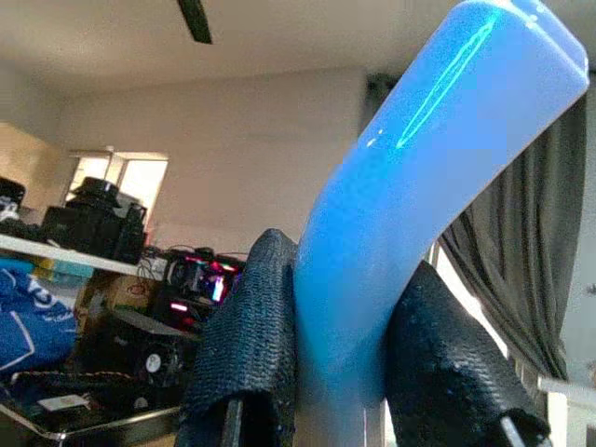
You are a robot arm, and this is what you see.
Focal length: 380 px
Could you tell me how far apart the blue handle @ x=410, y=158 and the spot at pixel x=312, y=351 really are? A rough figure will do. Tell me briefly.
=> roughly 4 cm
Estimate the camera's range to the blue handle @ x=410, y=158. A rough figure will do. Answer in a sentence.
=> I'd estimate 6 cm.
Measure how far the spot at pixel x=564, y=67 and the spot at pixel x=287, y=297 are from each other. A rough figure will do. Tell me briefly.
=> About 6 cm, straight-line.
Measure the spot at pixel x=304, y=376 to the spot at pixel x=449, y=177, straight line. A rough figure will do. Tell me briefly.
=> About 5 cm apart.
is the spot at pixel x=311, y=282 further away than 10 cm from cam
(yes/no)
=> no
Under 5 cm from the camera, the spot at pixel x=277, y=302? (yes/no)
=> no
